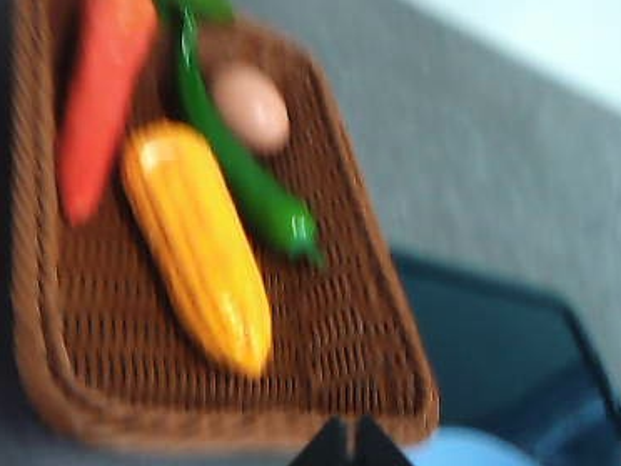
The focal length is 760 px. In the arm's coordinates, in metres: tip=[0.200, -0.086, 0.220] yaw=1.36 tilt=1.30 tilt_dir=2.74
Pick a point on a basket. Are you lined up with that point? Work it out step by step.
Basket: pixel (74, 388)
Where the gripper would land, going straight down: below the picture
Offset right in the picture ≈ -0.024 m
Offset up in the picture ≈ 0.091 m
Picture right, in the arm's axes = (cos(yaw), sin(yaw)) = (cos(1.36), sin(1.36)) = (0.209, 0.978)
Picture up, in the arm's axes = (-sin(yaw), cos(yaw)) = (-0.978, 0.209)
Move = offset right × picture right + offset up × picture up = -0.024 × (0.209, 0.978) + 0.091 × (-0.978, 0.209) = (-0.094, -0.004) m
Goal = tip + move = (0.200, -0.086) + (-0.094, -0.004) = (0.106, -0.090) m
Distance to move = √((-0.094)² + (-0.004)²) = 0.094 m
Lined up (within 0.02 m)? 0.094 ≥ 0.02, so no
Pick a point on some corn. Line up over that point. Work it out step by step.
Corn: pixel (197, 249)
Where the gripper would land, going straight down: below the picture
Offset right in the picture ≈ 0.007 m
Offset up in the picture ≈ 0.192 m
Picture right, in the arm's axes = (cos(yaw), sin(yaw)) = (cos(1.36), sin(1.36)) = (0.209, 0.978)
Picture up, in the arm's axes = (-sin(yaw), cos(yaw)) = (-0.978, 0.209)
Move = offset right × picture right + offset up × picture up = 0.007 × (0.209, 0.978) + 0.192 × (-0.978, 0.209) = (-0.186, 0.047) m
Goal = tip + move = (0.200, -0.086) + (-0.186, 0.047) = (0.014, -0.039) m
Distance to move = √((-0.186)² + 0.047²) = 0.192 m
Already lined up (within 0.02 m)? 0.192 ≥ 0.02, so no
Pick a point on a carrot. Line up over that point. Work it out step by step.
Carrot: pixel (107, 87)
Where the gripper would land, going straight down: below the picture
Offset right in the picture ≈ -0.057 m
Offset up in the picture ≈ 0.268 m
Picture right, in the arm's axes = (cos(yaw), sin(yaw)) = (cos(1.36), sin(1.36)) = (0.209, 0.978)
Picture up, in the arm's axes = (-sin(yaw), cos(yaw)) = (-0.978, 0.209)
Move = offset right × picture right + offset up × picture up = -0.057 × (0.209, 0.978) + 0.268 × (-0.978, 0.209) = (-0.274, 0.000) m
Goal = tip + move = (0.200, -0.086) + (-0.274, 0.000) = (-0.074, -0.086) m
Distance to move = √((-0.274)² + 0.000²) = 0.274 m
Already lined up (within 0.02 m)? 0.274 ≥ 0.02, so no
